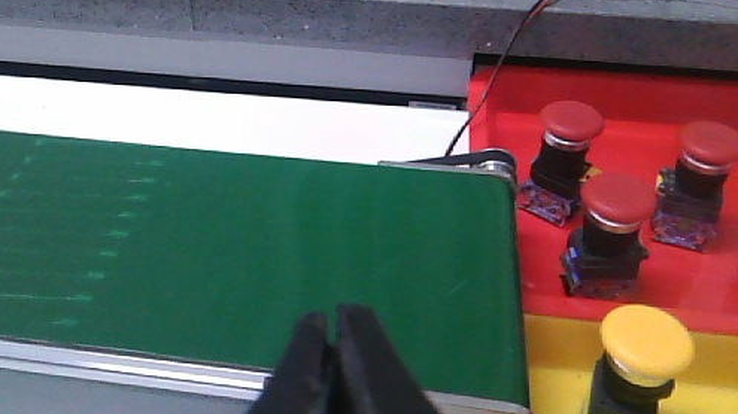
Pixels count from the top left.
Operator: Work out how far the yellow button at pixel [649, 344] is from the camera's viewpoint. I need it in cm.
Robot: 31.2 cm.
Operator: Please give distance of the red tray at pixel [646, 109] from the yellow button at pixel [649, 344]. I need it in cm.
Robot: 30.3 cm.
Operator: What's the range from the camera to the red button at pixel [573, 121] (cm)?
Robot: 44.5 cm.
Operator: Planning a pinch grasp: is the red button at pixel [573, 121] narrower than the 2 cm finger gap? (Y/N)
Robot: N.
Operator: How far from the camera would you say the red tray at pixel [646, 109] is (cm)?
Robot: 56.8 cm.
